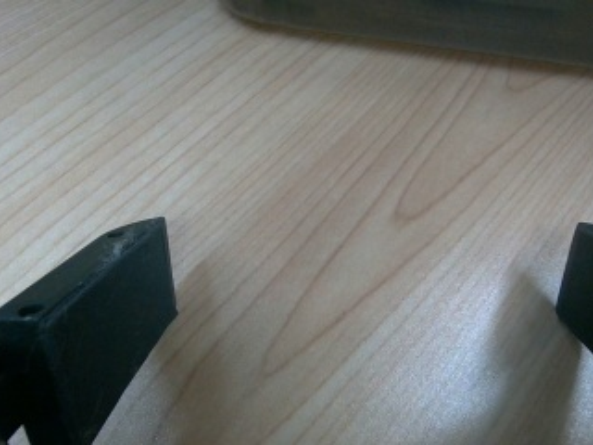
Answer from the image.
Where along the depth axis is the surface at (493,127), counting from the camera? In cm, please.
11.6 cm

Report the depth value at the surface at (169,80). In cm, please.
12.9 cm

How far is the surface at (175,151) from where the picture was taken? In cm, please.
11.8 cm

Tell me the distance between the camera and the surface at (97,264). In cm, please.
6.8 cm

